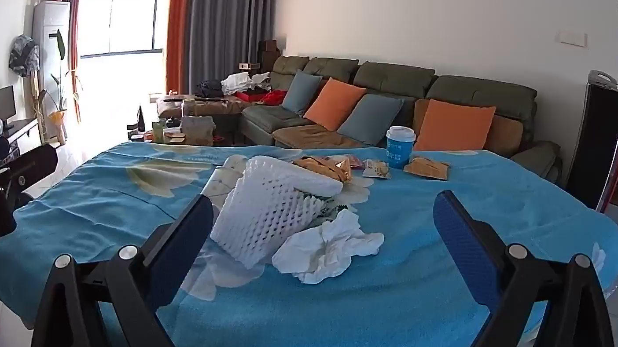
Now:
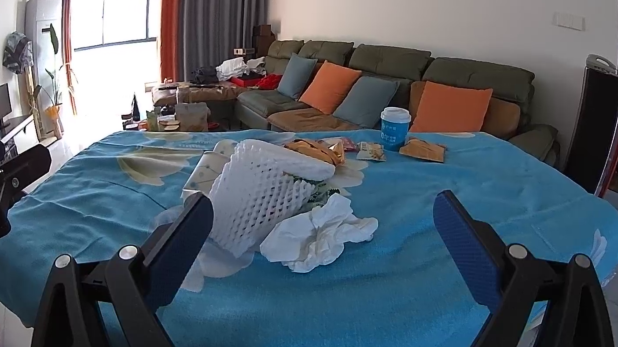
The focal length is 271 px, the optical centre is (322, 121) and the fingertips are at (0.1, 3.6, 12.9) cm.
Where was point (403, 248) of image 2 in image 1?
[409, 260]
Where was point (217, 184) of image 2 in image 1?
[230, 198]
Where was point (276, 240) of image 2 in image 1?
[287, 252]
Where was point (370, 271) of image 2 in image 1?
[377, 282]
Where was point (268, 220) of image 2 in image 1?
[279, 234]
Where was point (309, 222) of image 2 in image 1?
[318, 236]
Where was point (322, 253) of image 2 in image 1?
[331, 265]
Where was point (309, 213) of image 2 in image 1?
[319, 228]
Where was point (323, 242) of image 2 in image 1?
[332, 255]
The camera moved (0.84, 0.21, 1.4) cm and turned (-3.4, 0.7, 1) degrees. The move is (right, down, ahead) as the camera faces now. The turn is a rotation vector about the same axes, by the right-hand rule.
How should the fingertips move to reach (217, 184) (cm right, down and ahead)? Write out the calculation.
Match in image 1: (230, 198)
Lens distortion: too large to triangulate
Depth: about 26.4 cm
Right of the camera: about -11.0 cm
Down from the camera: about 6.7 cm
Offset = (right, down, depth) - fingertips = (-11.0, 6.7, 26.4) - (0.1, 3.6, 12.9) = (-11.1, 3.1, 13.5) cm
Between the fingers? no
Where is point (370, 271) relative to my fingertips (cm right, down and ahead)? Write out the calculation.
Match in image 1: (377, 282)
Lens distortion: too large to triangulate
Depth: about 22.6 cm
Right of the camera: about 4.6 cm
Down from the camera: about 14.2 cm
Offset = (right, down, depth) - fingertips = (4.6, 14.2, 22.6) - (0.1, 3.6, 12.9) = (4.5, 10.6, 9.7) cm
Between the fingers? no
